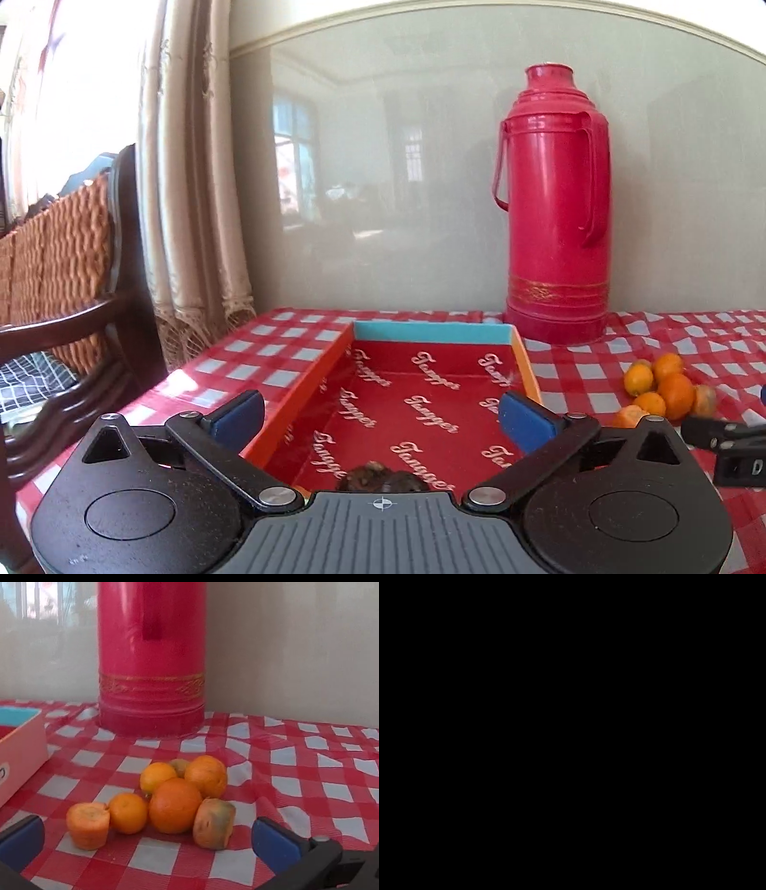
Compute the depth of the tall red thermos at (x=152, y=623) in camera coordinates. 338 millimeters
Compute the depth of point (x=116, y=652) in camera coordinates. 379 millimeters
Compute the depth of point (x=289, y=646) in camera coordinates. 491 millimeters
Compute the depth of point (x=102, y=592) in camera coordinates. 367 millimeters
